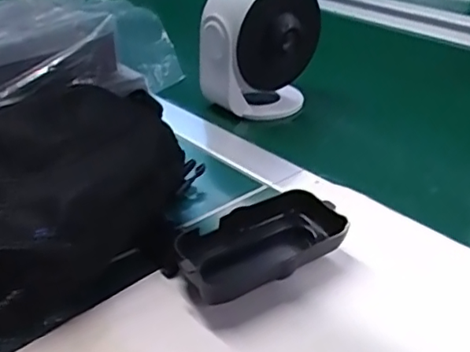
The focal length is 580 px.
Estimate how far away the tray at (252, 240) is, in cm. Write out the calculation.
Opposite edges: (182, 275), (336, 211)
True size ≈ 10.5 cm
Size in the image = sqrt((336 - 182)^2 + (275 - 211)^2) = 167 px
Distance = focal length * true size / size in the image = 580 * 10.5 / 167 = 36.5 cm
